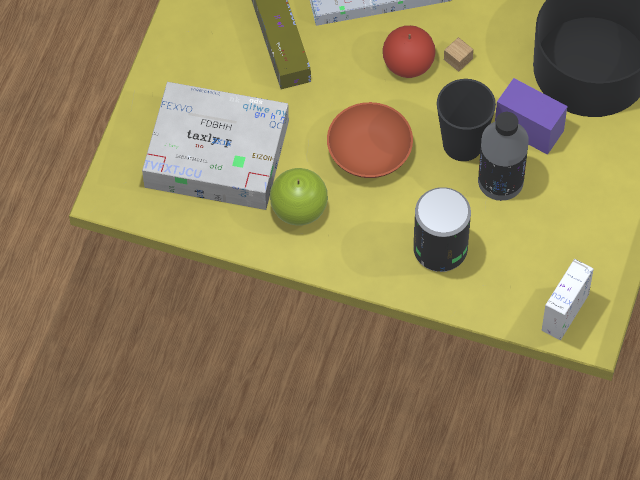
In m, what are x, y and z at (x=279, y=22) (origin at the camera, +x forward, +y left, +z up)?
(3.748, 0.057, 0.306)

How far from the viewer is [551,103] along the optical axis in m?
3.649

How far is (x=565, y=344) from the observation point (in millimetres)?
3553

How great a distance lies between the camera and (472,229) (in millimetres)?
3635

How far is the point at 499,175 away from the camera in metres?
3.594

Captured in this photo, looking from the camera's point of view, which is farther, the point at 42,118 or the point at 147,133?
the point at 42,118

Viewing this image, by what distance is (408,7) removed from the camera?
3.799m

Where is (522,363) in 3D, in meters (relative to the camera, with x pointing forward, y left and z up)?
(4.550, -0.345, -0.211)

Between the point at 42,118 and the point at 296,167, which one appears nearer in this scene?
the point at 296,167

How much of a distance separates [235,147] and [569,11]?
0.522m

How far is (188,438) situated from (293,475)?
190mm

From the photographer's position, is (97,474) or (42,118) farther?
(42,118)

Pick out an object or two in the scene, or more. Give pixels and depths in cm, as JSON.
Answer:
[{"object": "box", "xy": [216, 145], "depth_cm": 364.3}, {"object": "cube", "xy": [458, 54], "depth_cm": 373.2}]

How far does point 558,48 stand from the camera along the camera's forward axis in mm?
3764

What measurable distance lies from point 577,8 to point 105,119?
49.94 inches

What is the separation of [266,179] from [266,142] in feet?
0.190

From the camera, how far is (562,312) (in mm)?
3488

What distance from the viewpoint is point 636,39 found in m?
3.770
